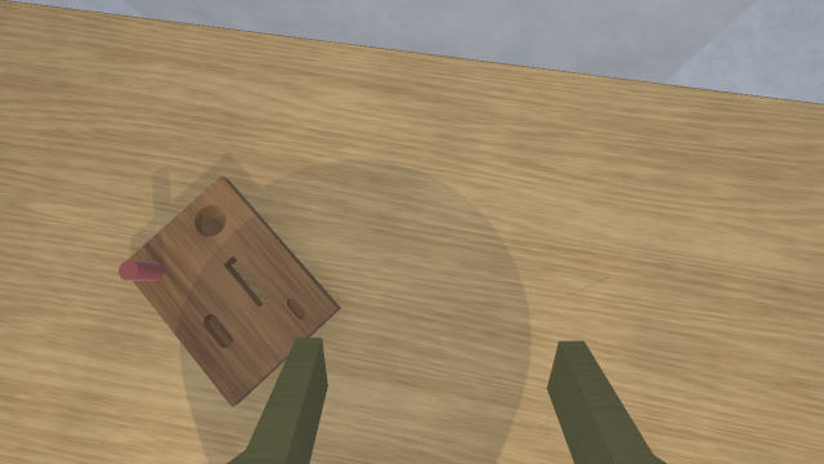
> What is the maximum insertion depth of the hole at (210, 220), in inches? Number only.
0.3
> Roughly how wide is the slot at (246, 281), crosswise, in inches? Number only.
0.3
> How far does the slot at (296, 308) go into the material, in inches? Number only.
0.2
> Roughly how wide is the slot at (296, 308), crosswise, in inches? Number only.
0.2
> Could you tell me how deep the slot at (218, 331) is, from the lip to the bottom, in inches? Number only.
0.3
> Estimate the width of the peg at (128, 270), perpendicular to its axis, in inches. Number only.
0.5
